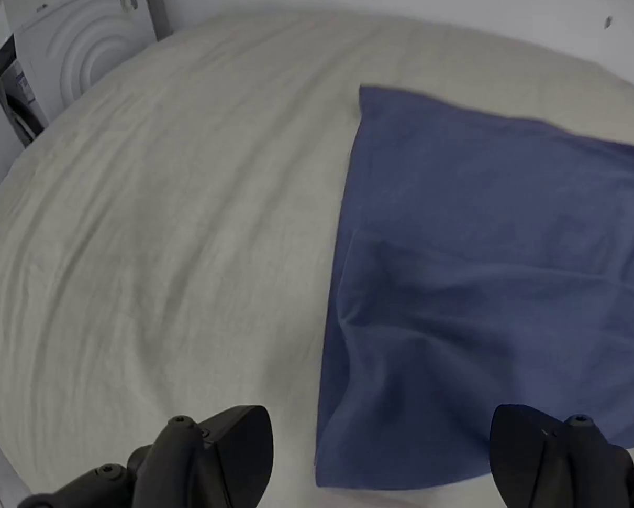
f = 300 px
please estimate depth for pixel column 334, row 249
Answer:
7.9 in, roughly.
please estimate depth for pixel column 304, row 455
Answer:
5.2 in, roughly.
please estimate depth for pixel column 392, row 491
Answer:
4.5 in, roughly.
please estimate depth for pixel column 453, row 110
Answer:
11.1 in, roughly.
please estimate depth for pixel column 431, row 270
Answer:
7.1 in, roughly.
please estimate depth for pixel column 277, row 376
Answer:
6.3 in, roughly.
